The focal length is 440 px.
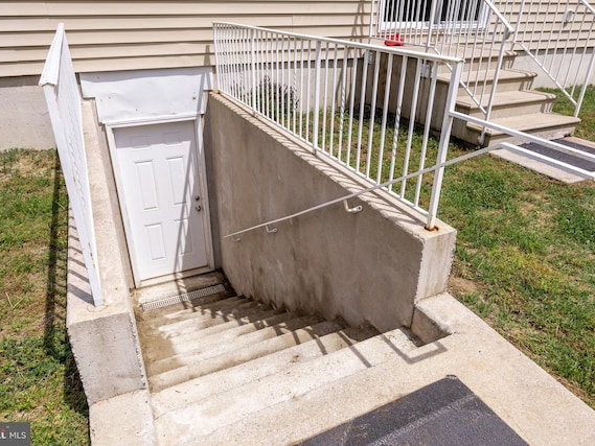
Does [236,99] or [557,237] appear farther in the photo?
[236,99]

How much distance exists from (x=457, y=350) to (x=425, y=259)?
0.50 meters

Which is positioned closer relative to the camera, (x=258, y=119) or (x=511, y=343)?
(x=511, y=343)

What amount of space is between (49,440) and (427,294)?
2070 millimetres

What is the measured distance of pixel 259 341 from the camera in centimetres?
384

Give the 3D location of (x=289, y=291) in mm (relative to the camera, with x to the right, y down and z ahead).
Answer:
(-88, 720, 4554)

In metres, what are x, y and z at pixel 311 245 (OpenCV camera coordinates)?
(0.12, 0.20, 3.81)

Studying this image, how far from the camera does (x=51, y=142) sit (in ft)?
18.7

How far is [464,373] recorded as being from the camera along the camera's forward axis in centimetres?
215

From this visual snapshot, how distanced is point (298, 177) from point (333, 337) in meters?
1.39

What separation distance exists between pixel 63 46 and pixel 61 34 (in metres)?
0.11

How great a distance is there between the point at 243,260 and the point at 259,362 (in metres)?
3.46

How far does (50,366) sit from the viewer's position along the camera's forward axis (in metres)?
2.47

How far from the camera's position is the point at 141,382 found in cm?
222

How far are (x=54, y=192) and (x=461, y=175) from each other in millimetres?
4306

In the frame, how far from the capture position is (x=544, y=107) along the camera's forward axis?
229 inches

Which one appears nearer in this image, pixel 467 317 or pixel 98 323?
pixel 98 323

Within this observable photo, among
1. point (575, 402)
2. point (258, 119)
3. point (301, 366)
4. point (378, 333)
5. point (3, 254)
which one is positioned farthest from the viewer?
point (258, 119)

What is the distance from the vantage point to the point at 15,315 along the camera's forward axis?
286 centimetres

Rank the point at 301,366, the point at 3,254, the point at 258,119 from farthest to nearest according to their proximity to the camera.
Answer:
the point at 258,119 → the point at 3,254 → the point at 301,366

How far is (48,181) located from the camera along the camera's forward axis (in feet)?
15.9

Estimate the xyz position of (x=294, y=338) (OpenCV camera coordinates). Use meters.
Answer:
(-0.03, 0.91, 3.43)

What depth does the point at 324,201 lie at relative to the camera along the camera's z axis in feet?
10.9
